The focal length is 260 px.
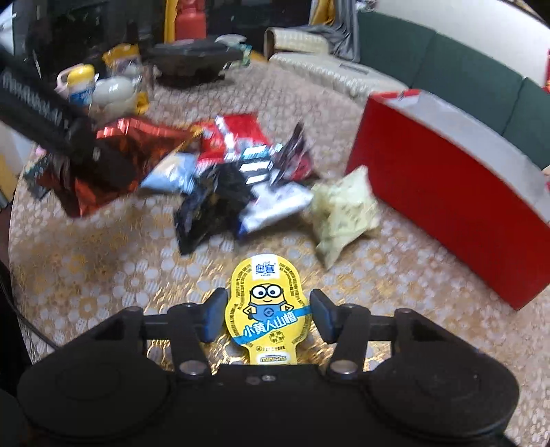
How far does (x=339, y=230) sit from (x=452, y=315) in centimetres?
13.7

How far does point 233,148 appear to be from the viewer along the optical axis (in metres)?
0.278

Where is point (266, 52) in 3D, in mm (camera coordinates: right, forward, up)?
(-25, 1366, 1187)

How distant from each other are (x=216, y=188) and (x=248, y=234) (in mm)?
53

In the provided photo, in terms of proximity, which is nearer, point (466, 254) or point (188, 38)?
point (466, 254)

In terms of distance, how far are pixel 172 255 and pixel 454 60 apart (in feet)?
5.513

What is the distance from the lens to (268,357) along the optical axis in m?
0.121

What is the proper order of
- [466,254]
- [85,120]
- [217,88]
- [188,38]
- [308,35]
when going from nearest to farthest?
[85,120]
[466,254]
[217,88]
[188,38]
[308,35]

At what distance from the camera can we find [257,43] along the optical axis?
161.4 cm

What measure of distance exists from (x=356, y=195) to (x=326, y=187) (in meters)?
0.024

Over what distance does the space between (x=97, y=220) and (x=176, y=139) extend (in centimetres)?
14.1

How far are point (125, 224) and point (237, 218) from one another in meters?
0.112

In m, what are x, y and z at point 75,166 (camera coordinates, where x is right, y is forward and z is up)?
(-0.103, 0.103, 0.036)

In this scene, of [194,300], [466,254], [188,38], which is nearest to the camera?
[194,300]

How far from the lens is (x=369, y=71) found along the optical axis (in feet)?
4.061

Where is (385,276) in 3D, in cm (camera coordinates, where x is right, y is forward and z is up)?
(9.9, 20.5, -3.7)

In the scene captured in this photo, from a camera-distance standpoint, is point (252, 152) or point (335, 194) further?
point (252, 152)

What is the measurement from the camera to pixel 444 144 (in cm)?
17.9

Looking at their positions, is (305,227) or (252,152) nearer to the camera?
(305,227)

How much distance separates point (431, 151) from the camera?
0.634 ft

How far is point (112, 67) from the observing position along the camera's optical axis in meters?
0.347

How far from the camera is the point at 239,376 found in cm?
5.4

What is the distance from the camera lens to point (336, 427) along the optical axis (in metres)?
0.038
